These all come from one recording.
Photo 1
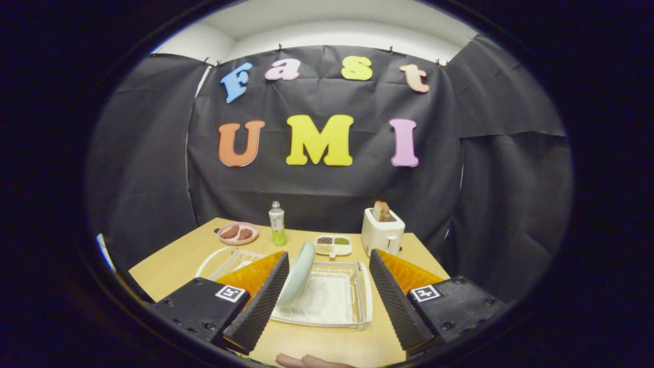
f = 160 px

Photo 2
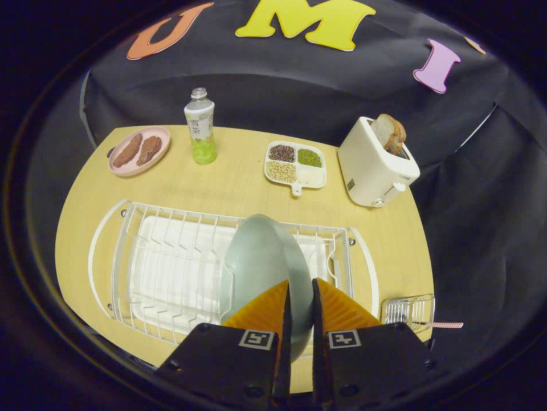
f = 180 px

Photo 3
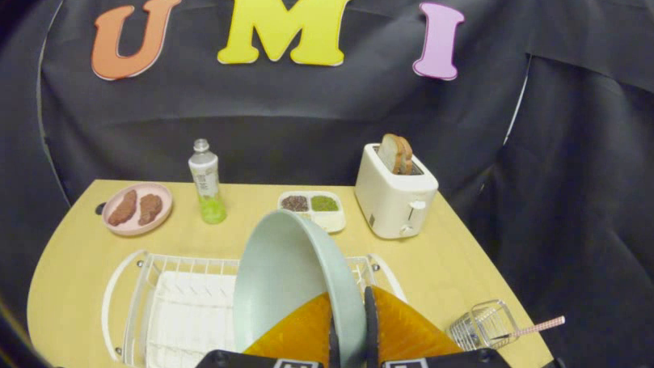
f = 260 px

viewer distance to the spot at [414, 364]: 5.8 cm
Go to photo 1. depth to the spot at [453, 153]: 80.2 cm
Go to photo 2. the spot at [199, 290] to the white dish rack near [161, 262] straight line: 9.9 cm
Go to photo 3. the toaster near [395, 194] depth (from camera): 52.1 cm
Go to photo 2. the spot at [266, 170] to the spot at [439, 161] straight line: 85.3 cm
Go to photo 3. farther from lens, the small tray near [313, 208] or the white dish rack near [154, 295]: The small tray
